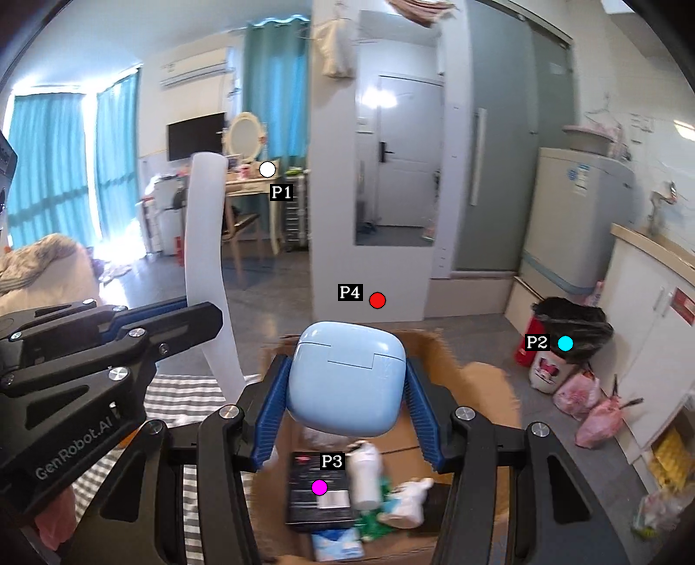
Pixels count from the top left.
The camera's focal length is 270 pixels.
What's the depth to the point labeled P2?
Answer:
78.7 centimetres
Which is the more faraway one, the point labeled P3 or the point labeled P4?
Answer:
the point labeled P4
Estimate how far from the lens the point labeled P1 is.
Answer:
221.5 centimetres
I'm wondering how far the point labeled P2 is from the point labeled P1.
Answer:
252.8 centimetres
